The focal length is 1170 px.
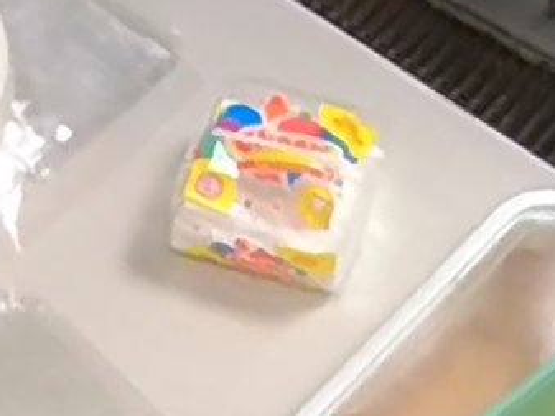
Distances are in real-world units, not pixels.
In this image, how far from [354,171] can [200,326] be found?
131 millimetres

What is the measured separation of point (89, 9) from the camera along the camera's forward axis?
0.83 meters

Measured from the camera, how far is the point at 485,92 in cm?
198.5

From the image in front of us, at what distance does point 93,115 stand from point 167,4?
0.12 m

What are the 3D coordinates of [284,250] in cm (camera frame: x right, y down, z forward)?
(0.4, 2.5, 67.5)

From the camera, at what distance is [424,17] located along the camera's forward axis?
6.459 ft

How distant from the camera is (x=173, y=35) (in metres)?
0.83

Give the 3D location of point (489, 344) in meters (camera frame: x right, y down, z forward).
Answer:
(0.118, 0.076, 0.652)

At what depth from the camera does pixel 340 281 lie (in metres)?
0.72

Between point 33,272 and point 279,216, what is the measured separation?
15.9cm

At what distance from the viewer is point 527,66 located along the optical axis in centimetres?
199.4

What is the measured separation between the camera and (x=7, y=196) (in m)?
0.73

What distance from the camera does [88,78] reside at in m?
0.79

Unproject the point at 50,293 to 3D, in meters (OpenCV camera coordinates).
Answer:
(-0.138, 0.052, 0.708)

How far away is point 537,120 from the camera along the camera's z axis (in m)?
1.99
